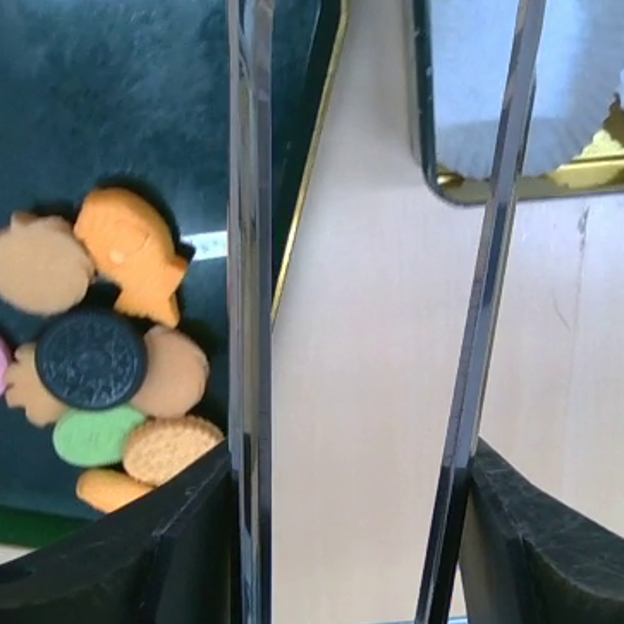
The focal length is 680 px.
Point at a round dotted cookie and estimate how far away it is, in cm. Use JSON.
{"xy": [165, 446], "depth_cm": 32.2}
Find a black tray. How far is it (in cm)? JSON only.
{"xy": [6, 98], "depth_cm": 26.1}
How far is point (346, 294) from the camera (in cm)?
31.6
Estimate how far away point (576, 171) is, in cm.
27.3
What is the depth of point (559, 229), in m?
0.307
